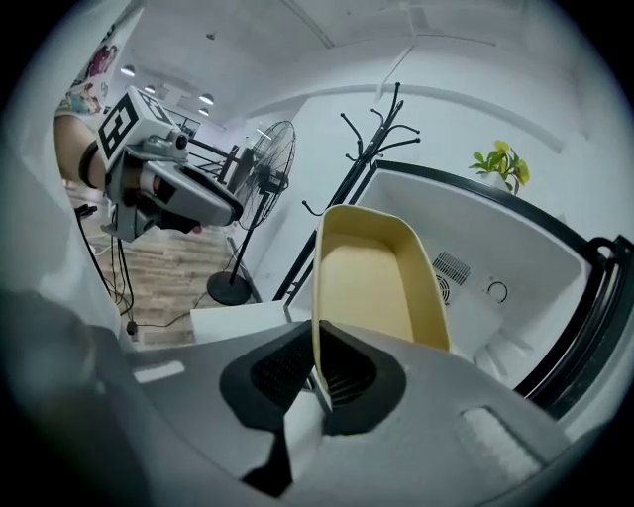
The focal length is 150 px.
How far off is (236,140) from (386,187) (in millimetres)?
3624

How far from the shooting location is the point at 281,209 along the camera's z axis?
1228 mm

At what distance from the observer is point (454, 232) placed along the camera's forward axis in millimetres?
257

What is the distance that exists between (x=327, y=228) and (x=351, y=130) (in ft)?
3.675

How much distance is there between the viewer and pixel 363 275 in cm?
15.6

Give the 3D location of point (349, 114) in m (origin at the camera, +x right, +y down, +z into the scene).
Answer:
(0.247, -1.041, 0.918)

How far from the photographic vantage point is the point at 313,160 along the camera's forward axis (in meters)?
1.075

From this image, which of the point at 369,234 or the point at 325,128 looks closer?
the point at 369,234

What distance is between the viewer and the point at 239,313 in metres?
0.345

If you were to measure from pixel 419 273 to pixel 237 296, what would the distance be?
4.503ft

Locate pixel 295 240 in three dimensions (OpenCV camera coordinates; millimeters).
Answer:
(-156, -59, 1069)

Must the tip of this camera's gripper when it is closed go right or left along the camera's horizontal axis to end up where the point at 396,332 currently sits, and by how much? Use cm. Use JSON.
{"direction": "right", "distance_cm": 9.1}

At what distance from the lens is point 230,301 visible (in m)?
1.104

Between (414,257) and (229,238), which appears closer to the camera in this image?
(414,257)

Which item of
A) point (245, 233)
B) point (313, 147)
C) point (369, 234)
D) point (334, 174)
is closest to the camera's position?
point (369, 234)

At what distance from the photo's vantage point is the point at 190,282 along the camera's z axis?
1038 millimetres

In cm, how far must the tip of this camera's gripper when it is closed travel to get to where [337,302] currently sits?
4.4

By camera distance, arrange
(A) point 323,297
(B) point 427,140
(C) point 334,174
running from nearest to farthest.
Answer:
(A) point 323,297 → (B) point 427,140 → (C) point 334,174

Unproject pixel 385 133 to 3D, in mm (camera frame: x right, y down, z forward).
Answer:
(308, -518, 540)

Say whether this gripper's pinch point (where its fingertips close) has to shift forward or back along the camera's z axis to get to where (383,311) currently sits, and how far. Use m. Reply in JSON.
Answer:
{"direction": "forward", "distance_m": 0.038}

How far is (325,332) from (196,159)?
379.2cm

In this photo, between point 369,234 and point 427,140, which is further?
point 427,140

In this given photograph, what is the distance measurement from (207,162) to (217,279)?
2.840 metres

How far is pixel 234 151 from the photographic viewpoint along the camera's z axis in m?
2.356

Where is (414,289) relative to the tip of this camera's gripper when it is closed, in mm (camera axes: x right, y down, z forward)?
(114, -7, 38)

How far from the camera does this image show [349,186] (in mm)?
620

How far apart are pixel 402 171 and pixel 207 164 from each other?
3.703 meters
